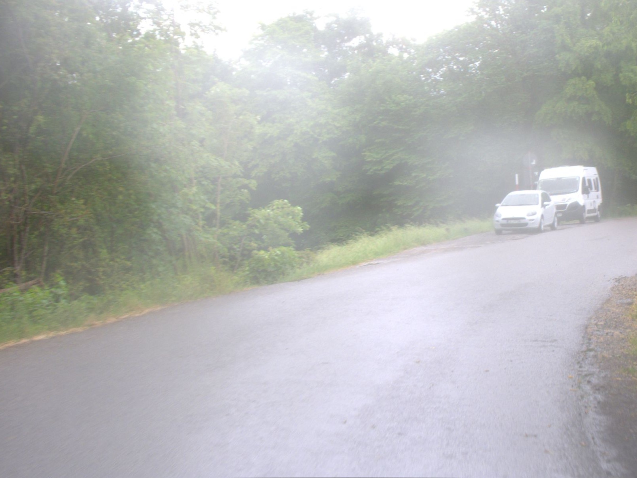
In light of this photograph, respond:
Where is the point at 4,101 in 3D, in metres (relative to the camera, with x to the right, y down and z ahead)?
(-6.06, -2.63, 26.40)

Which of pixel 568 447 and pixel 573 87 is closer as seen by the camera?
pixel 568 447

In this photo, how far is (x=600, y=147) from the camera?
237 ft

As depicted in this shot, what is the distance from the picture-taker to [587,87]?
7155cm

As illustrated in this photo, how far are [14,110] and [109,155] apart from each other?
393 cm

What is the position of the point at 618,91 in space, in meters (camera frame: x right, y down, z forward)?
(16.78, -8.20, 76.15)

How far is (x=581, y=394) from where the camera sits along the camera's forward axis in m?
11.4

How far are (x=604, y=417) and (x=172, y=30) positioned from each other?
23296 mm

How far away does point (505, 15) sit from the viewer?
7631 centimetres

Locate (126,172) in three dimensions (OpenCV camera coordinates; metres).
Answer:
(-4.06, -1.41, 28.98)

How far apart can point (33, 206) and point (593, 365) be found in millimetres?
14308

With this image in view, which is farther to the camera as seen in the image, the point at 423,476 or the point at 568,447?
the point at 568,447

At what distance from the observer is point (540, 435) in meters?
9.47

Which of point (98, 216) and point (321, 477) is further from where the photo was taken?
point (98, 216)

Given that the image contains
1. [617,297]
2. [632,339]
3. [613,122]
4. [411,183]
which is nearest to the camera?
[632,339]

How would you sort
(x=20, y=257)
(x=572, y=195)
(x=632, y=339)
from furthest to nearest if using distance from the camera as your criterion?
(x=572, y=195)
(x=20, y=257)
(x=632, y=339)

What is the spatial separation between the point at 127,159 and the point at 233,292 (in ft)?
24.5

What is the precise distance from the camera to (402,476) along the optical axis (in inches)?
311

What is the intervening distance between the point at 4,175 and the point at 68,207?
1.45m

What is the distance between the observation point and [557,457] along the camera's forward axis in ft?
28.3

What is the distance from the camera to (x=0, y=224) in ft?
82.9

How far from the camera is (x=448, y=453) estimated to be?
870 centimetres

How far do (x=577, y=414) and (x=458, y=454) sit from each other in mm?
2053
